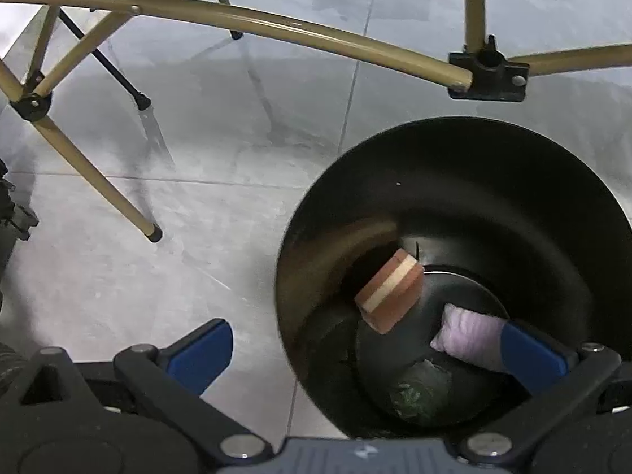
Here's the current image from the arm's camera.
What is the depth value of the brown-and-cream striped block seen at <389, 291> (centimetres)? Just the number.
40.2
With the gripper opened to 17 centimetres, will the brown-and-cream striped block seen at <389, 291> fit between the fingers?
Yes
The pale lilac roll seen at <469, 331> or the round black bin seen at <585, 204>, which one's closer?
round black bin
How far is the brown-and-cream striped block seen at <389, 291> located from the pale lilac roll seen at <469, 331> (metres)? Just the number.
0.097
